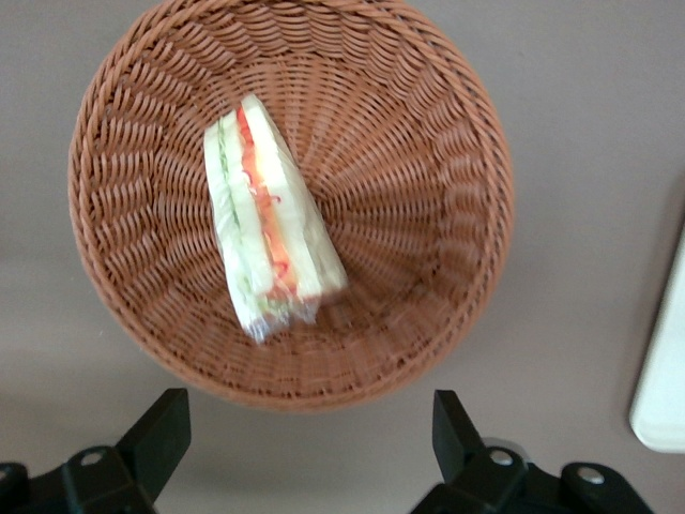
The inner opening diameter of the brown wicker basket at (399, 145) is 27.5 cm.
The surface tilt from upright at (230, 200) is 44°.
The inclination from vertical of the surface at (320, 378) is 31°.
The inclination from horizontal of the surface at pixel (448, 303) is 65°.
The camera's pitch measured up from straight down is 16°.
